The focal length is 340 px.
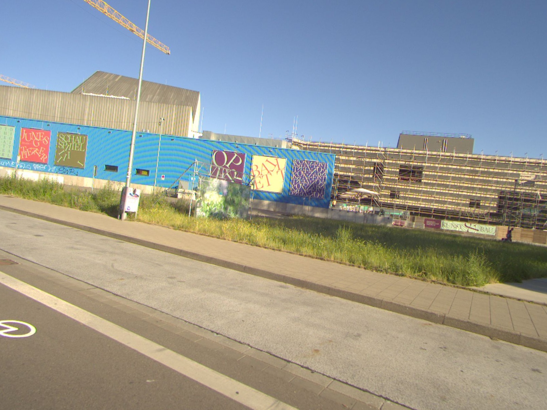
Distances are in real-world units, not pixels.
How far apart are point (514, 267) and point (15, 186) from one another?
950 inches

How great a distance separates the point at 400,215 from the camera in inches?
2899

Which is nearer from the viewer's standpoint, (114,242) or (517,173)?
(114,242)

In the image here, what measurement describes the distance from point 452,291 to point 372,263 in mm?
2164

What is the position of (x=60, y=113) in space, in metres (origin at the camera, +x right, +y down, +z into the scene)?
(-41.83, -17.34, 69.13)

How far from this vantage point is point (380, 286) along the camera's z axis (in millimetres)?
6709

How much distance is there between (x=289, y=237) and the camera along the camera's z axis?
11.2 m

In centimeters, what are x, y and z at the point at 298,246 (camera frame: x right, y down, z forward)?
(77, 124, 1030)

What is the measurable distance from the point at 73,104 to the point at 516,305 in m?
79.1

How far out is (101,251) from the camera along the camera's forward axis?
8012mm

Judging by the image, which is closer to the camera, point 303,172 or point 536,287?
point 536,287

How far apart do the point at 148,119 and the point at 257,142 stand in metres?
28.2

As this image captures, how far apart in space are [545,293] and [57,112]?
8106 centimetres

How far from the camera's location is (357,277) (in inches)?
289

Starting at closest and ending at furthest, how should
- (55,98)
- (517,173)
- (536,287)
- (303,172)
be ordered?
(536,287) < (303,172) < (55,98) < (517,173)

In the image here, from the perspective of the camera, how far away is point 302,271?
7.36 meters

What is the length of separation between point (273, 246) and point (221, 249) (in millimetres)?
1723

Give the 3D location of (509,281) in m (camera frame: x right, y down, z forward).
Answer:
(6.30, 1.97, 8.66)

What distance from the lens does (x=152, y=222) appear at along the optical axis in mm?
13203

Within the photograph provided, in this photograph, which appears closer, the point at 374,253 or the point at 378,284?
the point at 378,284

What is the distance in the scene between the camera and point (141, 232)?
10.9 metres

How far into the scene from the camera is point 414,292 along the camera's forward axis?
6.44 m

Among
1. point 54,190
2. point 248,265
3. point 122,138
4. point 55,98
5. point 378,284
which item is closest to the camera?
point 378,284
